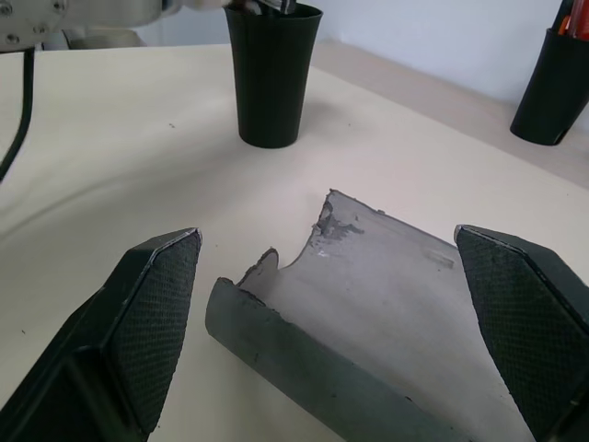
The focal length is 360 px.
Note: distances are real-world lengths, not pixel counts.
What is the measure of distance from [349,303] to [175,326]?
0.14 meters

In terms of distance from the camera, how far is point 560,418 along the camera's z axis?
0.204 feet

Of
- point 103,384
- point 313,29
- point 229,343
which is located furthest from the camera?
point 313,29

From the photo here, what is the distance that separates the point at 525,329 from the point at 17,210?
0.28 metres

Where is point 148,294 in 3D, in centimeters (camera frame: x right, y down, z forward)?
(-2.7, 1.4, 6.8)

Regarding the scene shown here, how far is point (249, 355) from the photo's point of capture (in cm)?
15.3

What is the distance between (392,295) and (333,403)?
97 millimetres

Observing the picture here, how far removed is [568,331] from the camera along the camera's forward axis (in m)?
0.06

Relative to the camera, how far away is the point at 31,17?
167mm

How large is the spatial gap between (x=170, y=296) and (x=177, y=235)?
0.64 inches

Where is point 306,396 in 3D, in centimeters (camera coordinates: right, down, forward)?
(0.6, 6.5, 13.4)

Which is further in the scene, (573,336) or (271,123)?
(271,123)

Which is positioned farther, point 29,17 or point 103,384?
point 29,17

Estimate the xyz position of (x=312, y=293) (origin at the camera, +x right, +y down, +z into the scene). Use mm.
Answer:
(13, 41, 207)

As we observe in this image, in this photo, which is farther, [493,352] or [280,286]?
[280,286]

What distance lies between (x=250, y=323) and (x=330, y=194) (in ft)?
0.37

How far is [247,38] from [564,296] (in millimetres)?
277

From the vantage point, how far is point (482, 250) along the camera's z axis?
0.09 m

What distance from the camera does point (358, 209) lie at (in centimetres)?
22.7

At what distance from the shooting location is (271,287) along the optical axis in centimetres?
20.6

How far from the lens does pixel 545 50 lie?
0.40m

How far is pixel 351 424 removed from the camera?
0.416 ft

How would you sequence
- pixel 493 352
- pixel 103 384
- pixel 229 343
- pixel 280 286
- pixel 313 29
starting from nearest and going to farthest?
pixel 103 384, pixel 493 352, pixel 229 343, pixel 280 286, pixel 313 29
